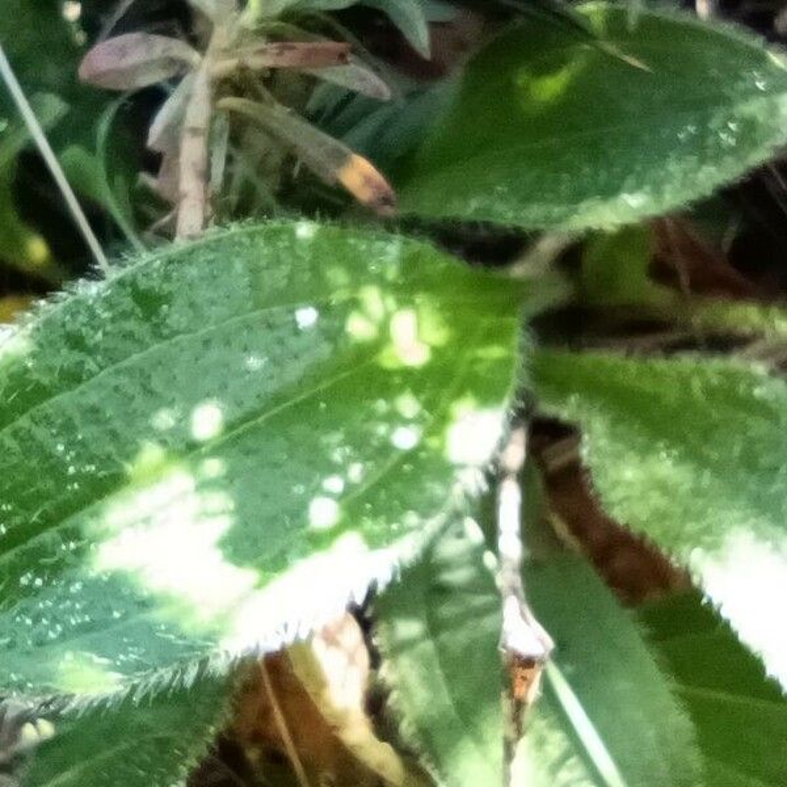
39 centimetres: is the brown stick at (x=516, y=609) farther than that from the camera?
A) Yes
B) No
B)
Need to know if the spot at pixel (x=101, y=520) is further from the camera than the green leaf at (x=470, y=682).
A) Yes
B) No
B)
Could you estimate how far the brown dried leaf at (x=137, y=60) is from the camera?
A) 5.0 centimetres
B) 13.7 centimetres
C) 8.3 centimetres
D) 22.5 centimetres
D)
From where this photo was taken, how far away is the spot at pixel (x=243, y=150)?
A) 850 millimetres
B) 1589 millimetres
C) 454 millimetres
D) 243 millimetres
D)
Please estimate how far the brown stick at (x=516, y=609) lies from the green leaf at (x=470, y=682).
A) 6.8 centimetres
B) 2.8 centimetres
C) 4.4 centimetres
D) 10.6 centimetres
B)
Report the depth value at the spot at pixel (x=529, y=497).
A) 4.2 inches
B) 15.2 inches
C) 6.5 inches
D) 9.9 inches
D)
